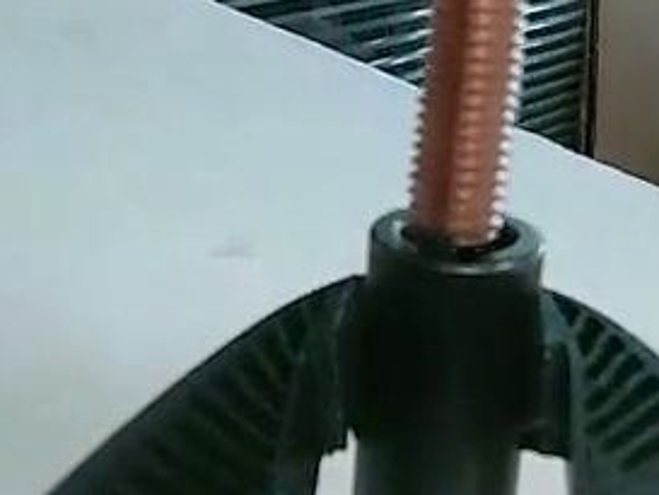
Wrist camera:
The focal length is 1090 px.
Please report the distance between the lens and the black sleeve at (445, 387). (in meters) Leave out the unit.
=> 0.123
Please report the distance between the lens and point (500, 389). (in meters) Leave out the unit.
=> 0.124
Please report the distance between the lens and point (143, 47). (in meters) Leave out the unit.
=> 0.669
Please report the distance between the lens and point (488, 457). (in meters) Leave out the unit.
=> 0.127
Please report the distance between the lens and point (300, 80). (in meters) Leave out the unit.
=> 0.643
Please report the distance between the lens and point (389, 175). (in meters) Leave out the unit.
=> 0.542
